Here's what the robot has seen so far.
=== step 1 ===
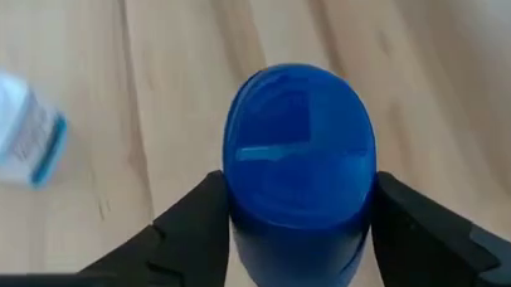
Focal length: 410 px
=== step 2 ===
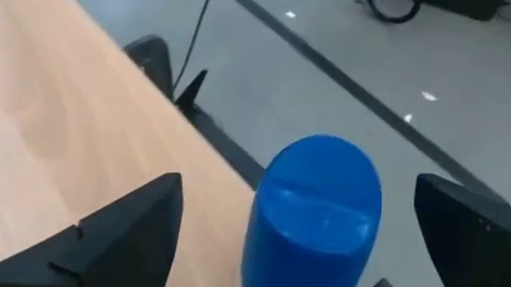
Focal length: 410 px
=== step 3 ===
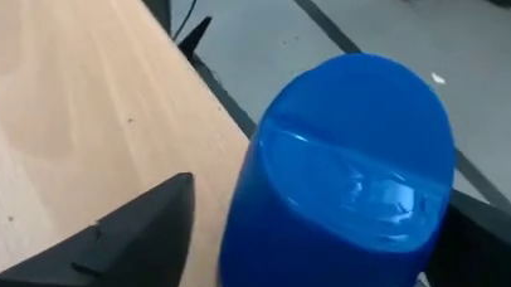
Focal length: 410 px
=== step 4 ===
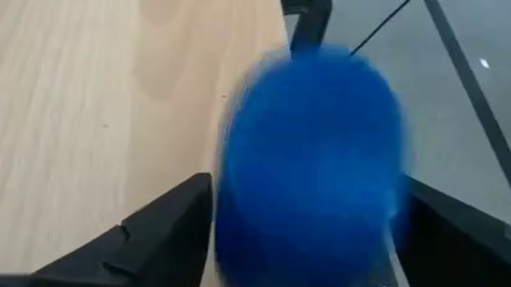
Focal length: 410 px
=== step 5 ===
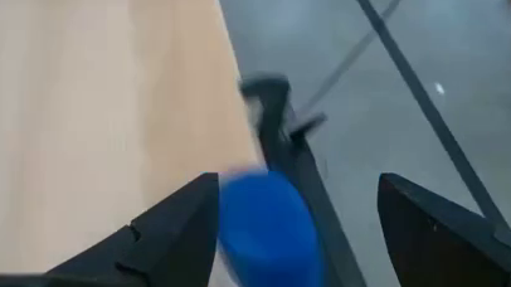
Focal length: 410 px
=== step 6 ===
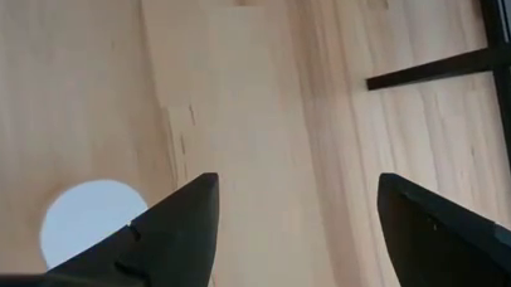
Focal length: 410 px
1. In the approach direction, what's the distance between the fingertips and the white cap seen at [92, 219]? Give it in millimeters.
53 mm
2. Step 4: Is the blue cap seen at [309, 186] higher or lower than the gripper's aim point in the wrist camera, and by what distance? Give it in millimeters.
up: 17 mm
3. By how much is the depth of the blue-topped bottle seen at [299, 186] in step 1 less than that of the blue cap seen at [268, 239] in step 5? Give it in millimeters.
75 mm
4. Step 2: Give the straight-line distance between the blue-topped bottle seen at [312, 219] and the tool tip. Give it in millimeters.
16 mm
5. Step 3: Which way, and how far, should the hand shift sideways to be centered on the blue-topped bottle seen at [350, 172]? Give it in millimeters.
right: 6 mm
